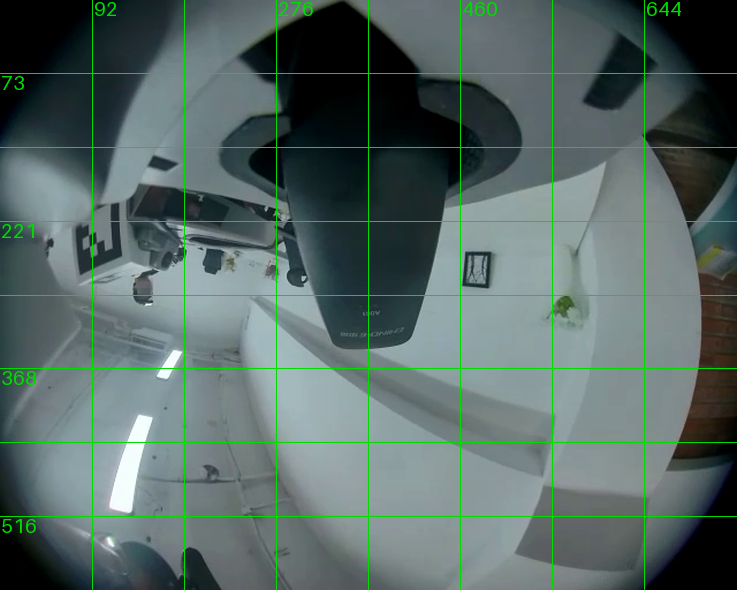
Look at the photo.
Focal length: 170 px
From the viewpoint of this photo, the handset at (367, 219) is 0.07 meters away.
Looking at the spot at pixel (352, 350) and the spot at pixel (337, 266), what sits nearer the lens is the spot at pixel (337, 266).
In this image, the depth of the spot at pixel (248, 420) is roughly 1.91 meters.
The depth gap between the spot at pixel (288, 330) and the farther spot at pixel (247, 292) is 2.10 meters.
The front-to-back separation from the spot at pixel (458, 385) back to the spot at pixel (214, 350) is 2.76 meters.
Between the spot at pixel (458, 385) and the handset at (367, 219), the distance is 0.78 meters.
